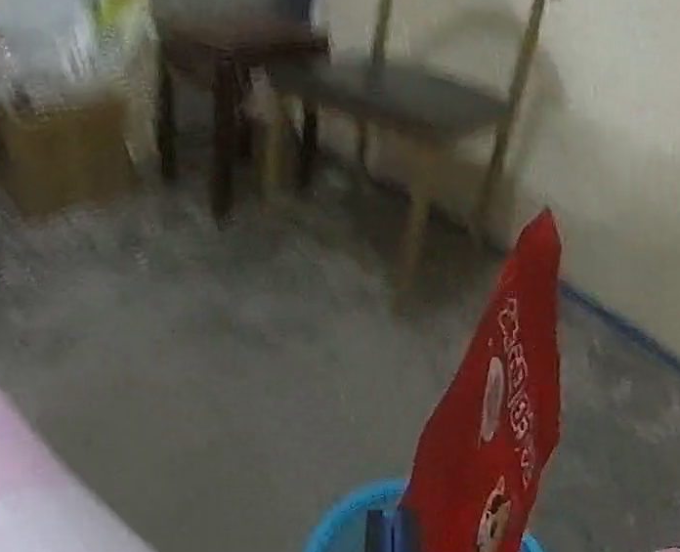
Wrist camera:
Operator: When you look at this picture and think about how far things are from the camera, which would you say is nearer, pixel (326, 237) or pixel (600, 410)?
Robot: pixel (600, 410)
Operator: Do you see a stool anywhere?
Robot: Yes.
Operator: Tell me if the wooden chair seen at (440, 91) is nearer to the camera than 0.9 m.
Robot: No.
